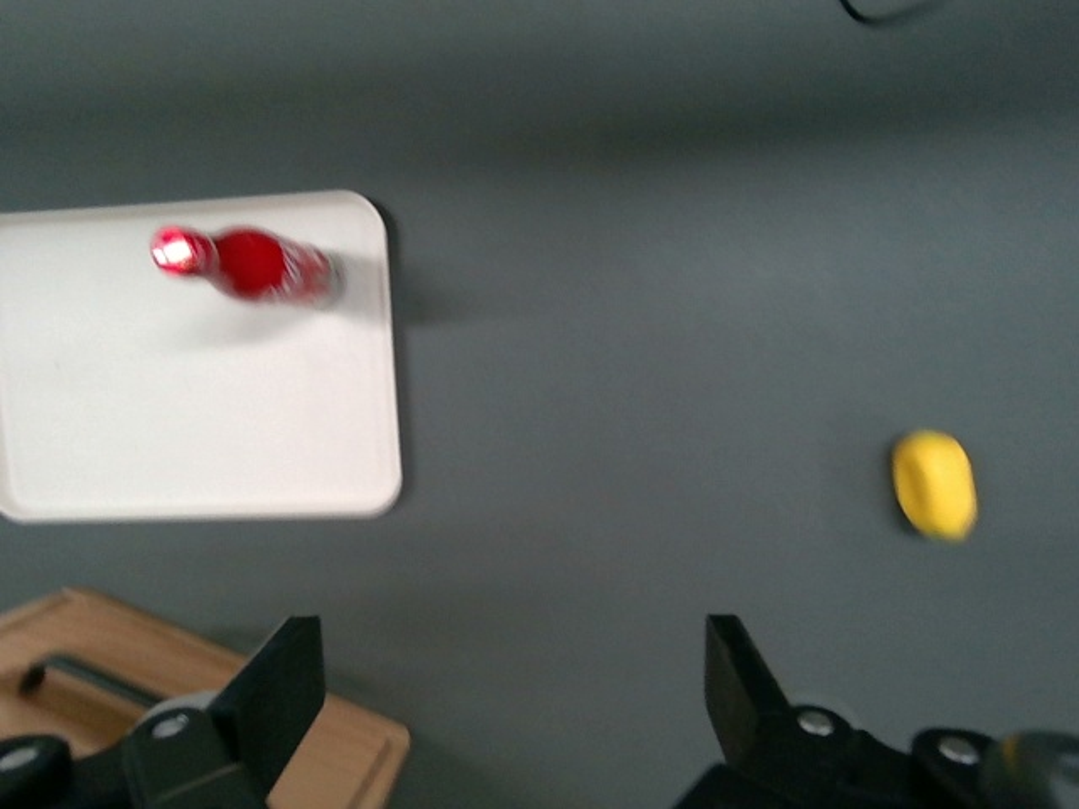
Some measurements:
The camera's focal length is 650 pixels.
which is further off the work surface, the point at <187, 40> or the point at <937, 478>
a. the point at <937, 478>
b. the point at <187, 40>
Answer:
a
